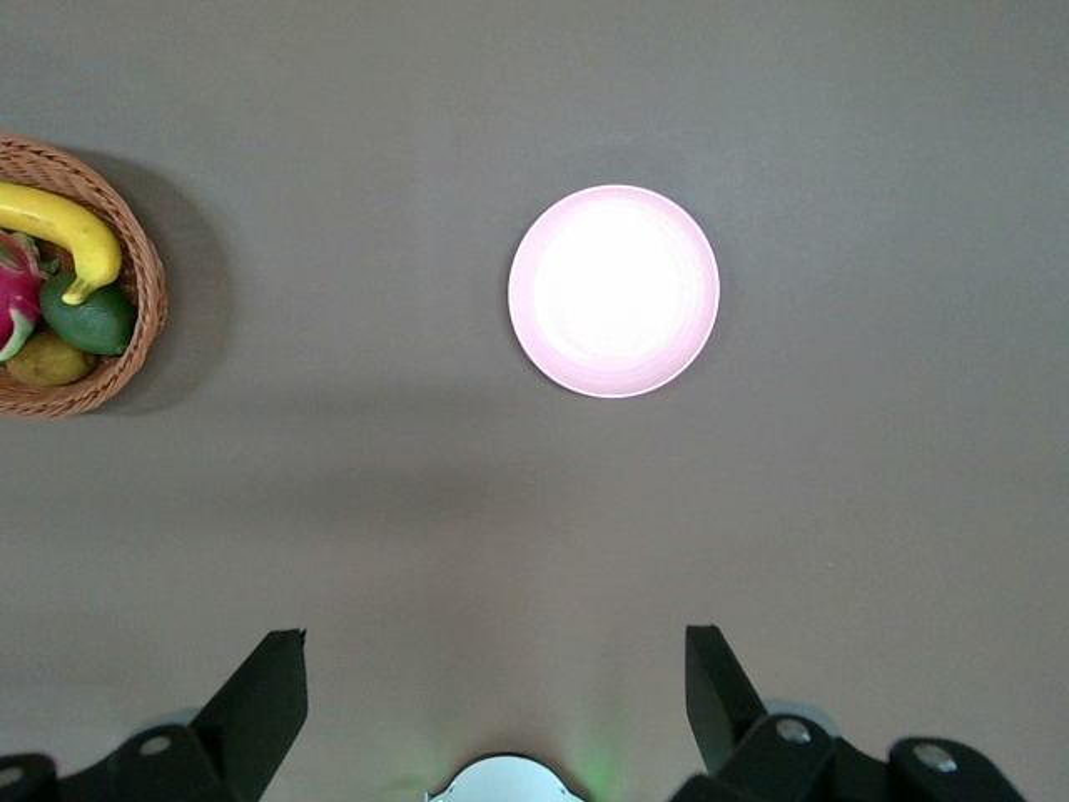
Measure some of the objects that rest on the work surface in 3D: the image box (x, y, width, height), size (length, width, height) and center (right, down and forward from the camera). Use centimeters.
pink plate: [508, 185, 212, 213]; [19.4, 19.3, 1.9]; [7.5, -10.3, 62.1] cm

